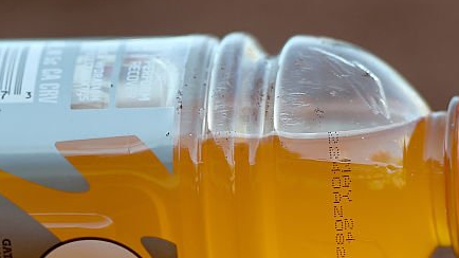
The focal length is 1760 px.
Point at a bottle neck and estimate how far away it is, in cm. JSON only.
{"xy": [443, 174], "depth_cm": 43.1}
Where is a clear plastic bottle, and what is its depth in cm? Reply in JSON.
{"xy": [146, 185], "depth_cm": 42.4}
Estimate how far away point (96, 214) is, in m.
0.425
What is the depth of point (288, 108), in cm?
43.4
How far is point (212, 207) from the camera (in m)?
0.428
